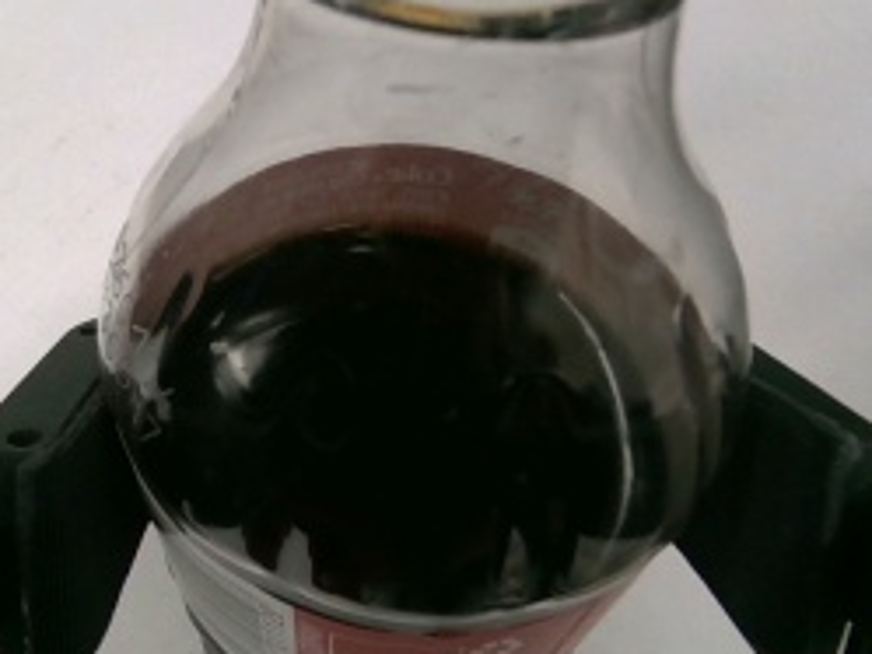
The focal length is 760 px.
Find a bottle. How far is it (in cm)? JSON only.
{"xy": [428, 344], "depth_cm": 6.8}
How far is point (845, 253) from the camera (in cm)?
23.9
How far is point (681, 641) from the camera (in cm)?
16.9
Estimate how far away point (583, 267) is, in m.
0.069
